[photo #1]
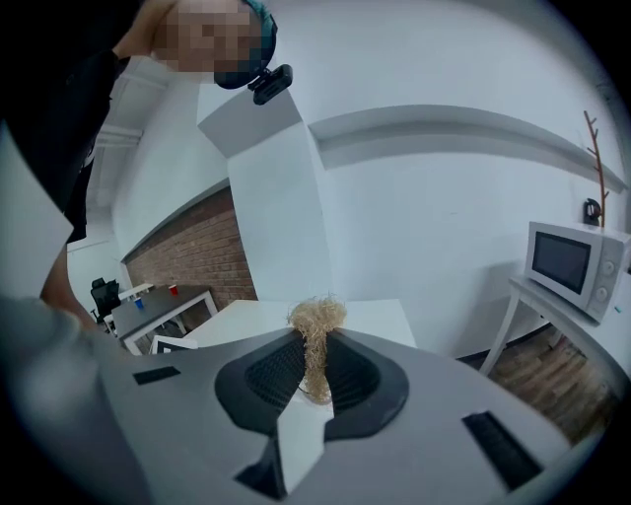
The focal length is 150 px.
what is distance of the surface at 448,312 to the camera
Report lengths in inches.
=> Estimated at 24.8 inches.
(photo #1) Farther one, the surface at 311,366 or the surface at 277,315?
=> The surface at 277,315 is more distant.
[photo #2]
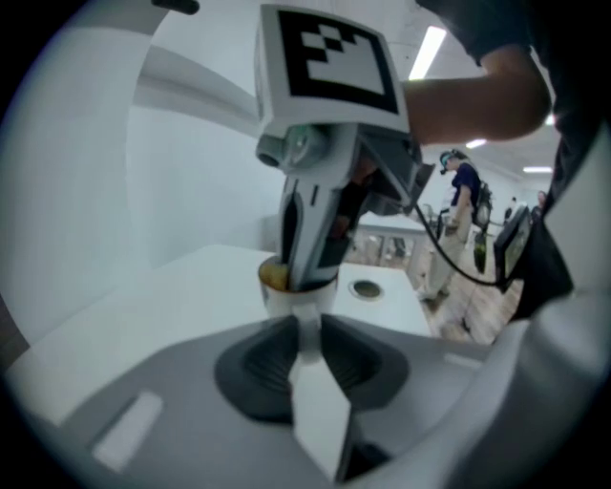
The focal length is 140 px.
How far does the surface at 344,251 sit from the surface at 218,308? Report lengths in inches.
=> Roughly 8.3 inches.
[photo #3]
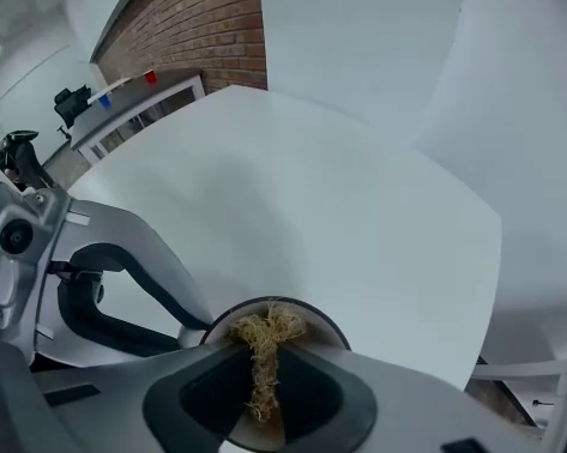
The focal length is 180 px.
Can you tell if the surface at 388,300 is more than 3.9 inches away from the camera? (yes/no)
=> Yes.
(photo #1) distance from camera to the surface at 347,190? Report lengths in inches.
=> Somewhere near 25.1 inches.
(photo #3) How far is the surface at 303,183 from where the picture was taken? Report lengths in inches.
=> Roughly 10.3 inches.
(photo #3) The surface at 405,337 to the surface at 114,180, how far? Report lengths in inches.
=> I'd say 21.4 inches.
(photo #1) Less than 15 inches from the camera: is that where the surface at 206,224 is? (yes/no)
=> No.
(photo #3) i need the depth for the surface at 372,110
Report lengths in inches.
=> It's 13.6 inches away.
